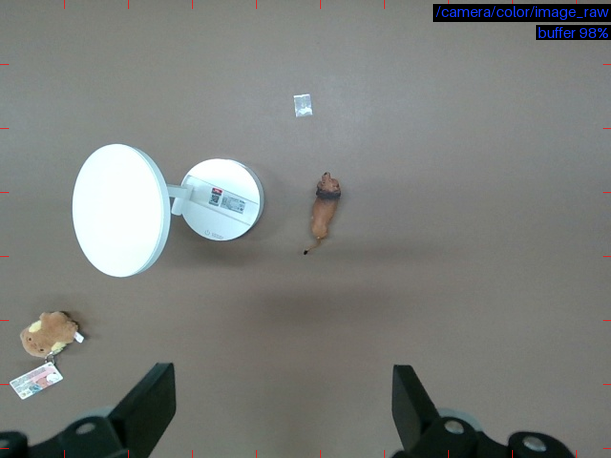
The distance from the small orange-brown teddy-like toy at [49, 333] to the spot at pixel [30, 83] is 37.7 cm.
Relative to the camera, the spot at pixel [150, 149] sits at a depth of 54.7 cm.
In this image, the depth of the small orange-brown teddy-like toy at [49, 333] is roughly 57.1 cm.
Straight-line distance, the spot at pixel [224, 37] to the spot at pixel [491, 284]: 53.5 cm.
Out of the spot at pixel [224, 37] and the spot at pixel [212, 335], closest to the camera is the spot at pixel [224, 37].
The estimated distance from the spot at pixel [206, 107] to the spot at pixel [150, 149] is 10.6 cm.
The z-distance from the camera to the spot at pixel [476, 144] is 52.9 cm.
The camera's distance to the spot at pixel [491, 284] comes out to 56.4 cm.
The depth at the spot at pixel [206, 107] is 53.4 cm.
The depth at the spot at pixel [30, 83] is 53.7 cm.
